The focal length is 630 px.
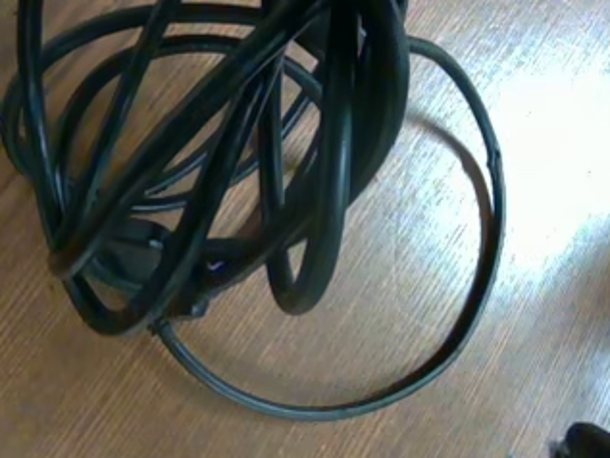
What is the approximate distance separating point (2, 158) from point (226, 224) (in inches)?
3.52

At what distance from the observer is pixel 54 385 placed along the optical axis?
22.9 cm

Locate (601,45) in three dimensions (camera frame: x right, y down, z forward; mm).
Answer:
(149, -93, 322)

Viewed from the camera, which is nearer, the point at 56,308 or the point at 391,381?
the point at 56,308

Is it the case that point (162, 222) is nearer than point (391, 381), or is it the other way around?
point (162, 222)

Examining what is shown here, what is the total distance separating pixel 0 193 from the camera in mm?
230

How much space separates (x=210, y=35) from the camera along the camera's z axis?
25.6 centimetres

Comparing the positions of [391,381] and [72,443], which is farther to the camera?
[391,381]

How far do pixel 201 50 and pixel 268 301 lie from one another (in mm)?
107

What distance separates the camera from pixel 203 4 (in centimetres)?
25.3

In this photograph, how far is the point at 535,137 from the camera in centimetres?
30.4

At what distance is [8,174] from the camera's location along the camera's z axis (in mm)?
232

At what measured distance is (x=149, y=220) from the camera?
0.239 m

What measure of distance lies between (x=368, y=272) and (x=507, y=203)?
77 millimetres

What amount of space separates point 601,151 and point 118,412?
0.256 metres

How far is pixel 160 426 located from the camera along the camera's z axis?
239 millimetres

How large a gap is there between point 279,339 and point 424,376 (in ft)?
0.216

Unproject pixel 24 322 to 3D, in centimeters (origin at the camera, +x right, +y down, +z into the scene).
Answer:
(-10.6, 3.5, 22.8)

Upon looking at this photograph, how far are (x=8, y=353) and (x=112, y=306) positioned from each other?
41mm

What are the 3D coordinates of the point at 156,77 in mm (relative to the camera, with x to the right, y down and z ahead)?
(-61, -62, 252)

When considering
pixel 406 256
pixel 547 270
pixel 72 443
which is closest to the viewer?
pixel 72 443

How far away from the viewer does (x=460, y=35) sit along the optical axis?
0.297 m

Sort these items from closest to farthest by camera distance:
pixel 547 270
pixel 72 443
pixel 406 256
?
1. pixel 72 443
2. pixel 406 256
3. pixel 547 270
